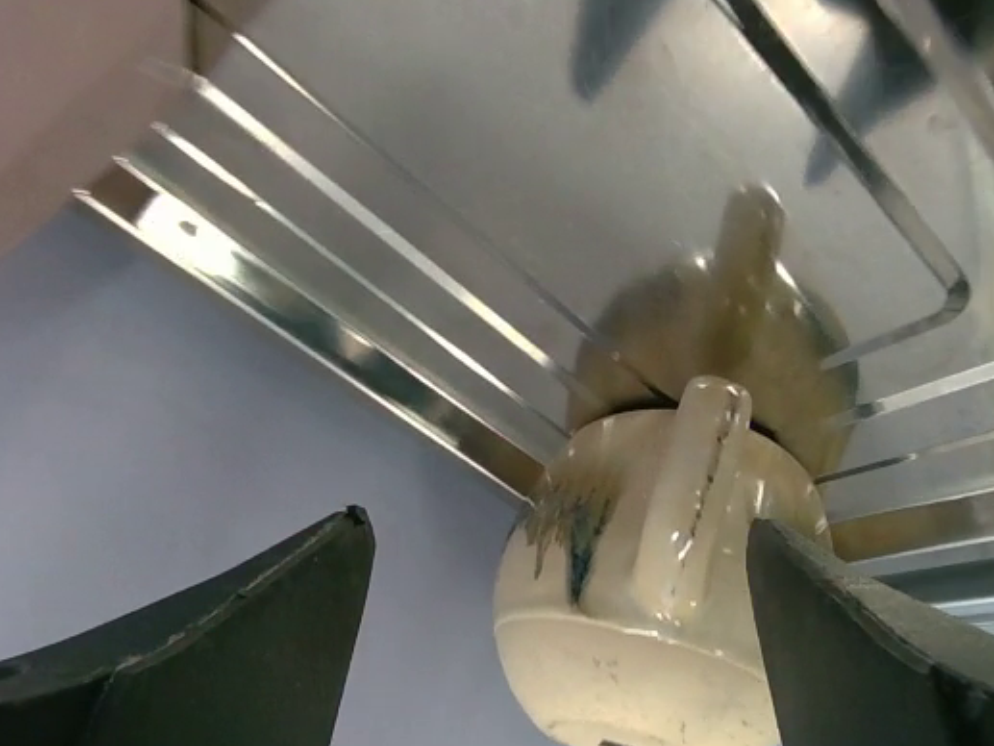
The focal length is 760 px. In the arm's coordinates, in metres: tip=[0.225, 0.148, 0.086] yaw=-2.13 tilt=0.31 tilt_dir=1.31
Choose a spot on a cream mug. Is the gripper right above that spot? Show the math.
Cream mug: at (625, 623)
Where the gripper would land: (649, 282)
Error right in the image ≈ 0.016 m (as if seen from straight overhead; perspective puts the point's pixel left of the landing spot)
Error up in the image ≈ -0.042 m
Image right, in the arm's axes = (cos(yaw), sin(yaw)) = (cos(-2.13), sin(-2.13)) = (-0.531, -0.848)
Image up, in the arm's axes = (-sin(yaw), cos(yaw)) = (0.848, -0.531)
Move = error right · image right + error up · image up = 0.016 · (-0.531, -0.848) + (-0.042) · (0.848, -0.531) = (-0.044, 0.009) m
Target = tip + move = (0.225, 0.148) + (-0.044, 0.009) = (0.181, 0.157) m
Length of the move = √((-0.044)² + 0.009²) = 0.045 m
Lined up (within 0.02 m)? 0.045 ≥ 0.02, so no
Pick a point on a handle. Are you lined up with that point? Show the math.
Handle: at (693, 489)
Where the gripper would land: (649, 282)
Error right in the image ≈ 0.023 m
Error up in the image ≈ -0.018 m
Image right, in the arm's axes = (cos(yaw), sin(yaw)) = (cos(-2.13), sin(-2.13)) = (-0.531, -0.848)
Image up, in the arm's axes = (-sin(yaw), cos(yaw)) = (0.848, -0.531)
Move = error right · image right + error up · image up = 0.023 · (-0.531, -0.848) + (-0.018) · (0.848, -0.531) = (-0.027, -0.010) m
Target = tip + move = (0.225, 0.148) + (-0.027, -0.010) = (0.198, 0.138) m
Length of the move = √((-0.027)² + (-0.010)²) = 0.029 m
Lined up (within 0.02 m)? 0.029 ≥ 0.02, so no
